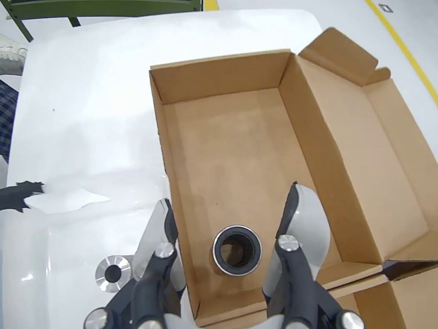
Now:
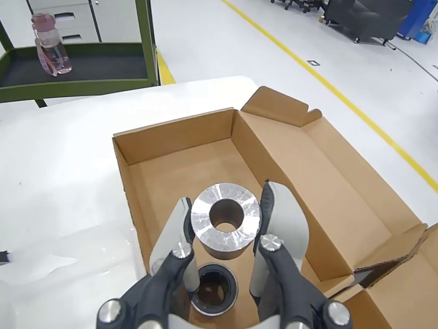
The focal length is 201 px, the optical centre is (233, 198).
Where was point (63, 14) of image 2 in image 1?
out of view
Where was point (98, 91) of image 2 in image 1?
[135, 11]
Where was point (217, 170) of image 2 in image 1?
[256, 124]
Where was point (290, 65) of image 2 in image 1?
[357, 5]
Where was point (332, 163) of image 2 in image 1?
[387, 138]
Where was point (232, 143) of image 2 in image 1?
[279, 94]
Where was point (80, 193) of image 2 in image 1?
[113, 129]
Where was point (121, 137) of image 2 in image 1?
[159, 71]
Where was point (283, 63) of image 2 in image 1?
[348, 2]
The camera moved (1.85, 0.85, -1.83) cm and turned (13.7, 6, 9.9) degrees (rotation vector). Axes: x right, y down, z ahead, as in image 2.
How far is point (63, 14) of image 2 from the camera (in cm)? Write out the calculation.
Match in image 1: out of view, so can't triangulate
Depth by eye ≈ 121.2 cm
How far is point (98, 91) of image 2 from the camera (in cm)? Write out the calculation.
Match in image 1: (135, 11)
Lens distortion: too large to triangulate
Depth by eye ≈ 69.8 cm
